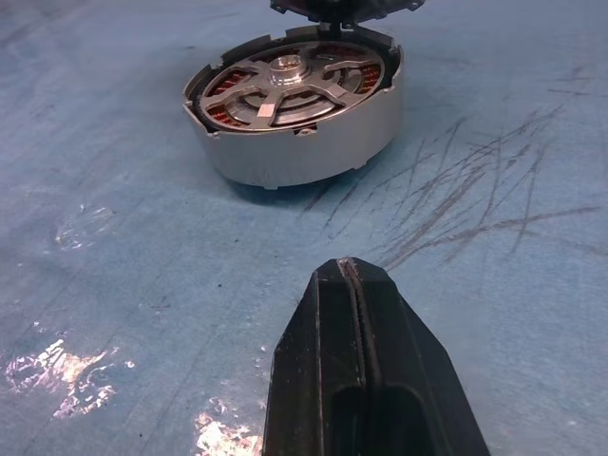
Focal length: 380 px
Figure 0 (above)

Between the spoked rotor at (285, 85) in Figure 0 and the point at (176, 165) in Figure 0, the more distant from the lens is the point at (176, 165) in Figure 0.
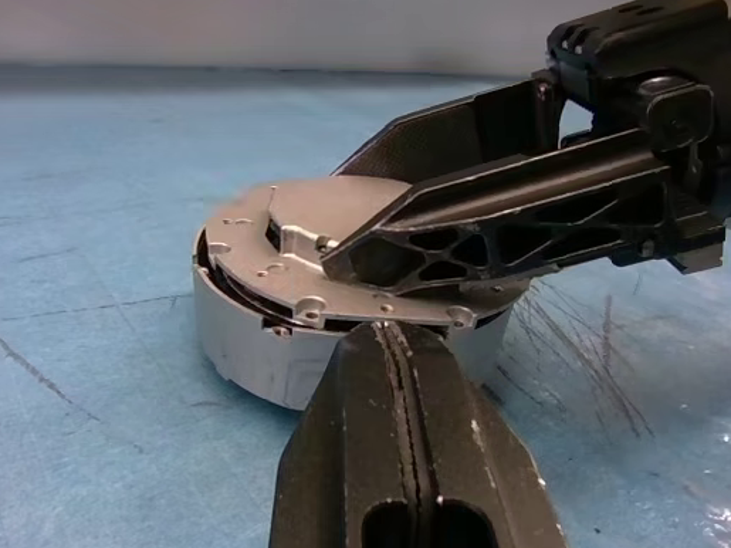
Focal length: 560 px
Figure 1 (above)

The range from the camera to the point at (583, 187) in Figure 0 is 13.3cm.
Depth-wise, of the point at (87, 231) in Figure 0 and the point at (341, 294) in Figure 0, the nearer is the point at (341, 294) in Figure 0.
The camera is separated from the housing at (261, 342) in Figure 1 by 13.2cm.
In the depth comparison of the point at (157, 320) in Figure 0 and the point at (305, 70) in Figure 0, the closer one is the point at (157, 320) in Figure 0.
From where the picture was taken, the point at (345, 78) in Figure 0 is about 16.0cm away.
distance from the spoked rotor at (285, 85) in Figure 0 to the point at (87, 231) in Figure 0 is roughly 10.8cm
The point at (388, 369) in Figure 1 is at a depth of 7.8cm.
